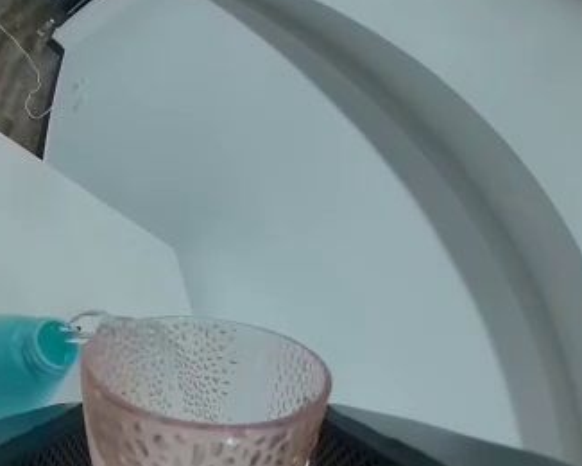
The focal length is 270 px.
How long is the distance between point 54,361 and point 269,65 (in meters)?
1.154

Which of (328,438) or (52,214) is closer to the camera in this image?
(328,438)

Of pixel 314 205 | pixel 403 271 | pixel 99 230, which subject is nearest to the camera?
pixel 99 230

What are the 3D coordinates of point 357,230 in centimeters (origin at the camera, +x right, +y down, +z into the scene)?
(15.4, -0.7, 65.1)

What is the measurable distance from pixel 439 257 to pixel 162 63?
4.832 ft

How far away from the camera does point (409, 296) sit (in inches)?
22.39

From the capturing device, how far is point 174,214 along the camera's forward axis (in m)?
0.762

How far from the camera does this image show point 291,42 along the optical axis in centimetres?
104.0

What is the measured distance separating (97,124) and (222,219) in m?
1.017

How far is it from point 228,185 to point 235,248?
205 millimetres

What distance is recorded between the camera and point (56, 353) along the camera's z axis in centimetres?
7.7

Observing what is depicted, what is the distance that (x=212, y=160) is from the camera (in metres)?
0.829

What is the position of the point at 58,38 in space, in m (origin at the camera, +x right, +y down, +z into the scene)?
(-2.115, -2.122, 1.790)

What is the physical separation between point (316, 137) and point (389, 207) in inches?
11.56

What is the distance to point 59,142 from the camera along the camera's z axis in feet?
3.784

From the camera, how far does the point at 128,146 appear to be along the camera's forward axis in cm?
96.7

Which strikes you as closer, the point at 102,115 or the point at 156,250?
the point at 156,250

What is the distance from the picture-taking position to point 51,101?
1.426m

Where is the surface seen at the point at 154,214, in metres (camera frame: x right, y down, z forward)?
(-0.423, -0.070, 0.778)

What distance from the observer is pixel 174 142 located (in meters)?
0.904

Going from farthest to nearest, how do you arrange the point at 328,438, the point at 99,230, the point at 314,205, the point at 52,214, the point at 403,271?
the point at 314,205 → the point at 403,271 → the point at 99,230 → the point at 52,214 → the point at 328,438

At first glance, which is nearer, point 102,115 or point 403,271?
point 403,271

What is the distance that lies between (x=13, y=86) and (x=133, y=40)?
0.881 meters
